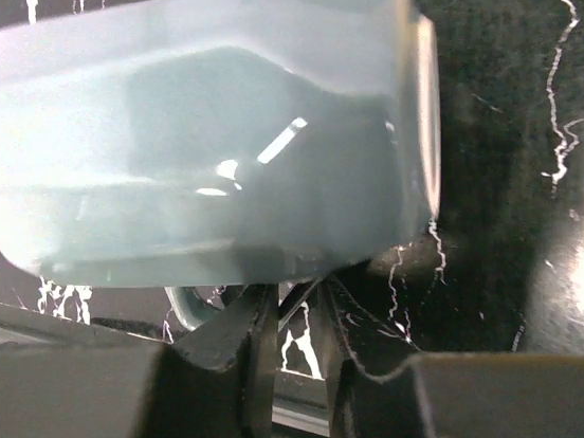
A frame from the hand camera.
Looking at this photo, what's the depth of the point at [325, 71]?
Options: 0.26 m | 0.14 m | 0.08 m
0.08 m
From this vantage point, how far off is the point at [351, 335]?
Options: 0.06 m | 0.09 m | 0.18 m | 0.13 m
0.09 m
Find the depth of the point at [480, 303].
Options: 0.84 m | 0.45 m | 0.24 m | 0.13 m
0.13 m
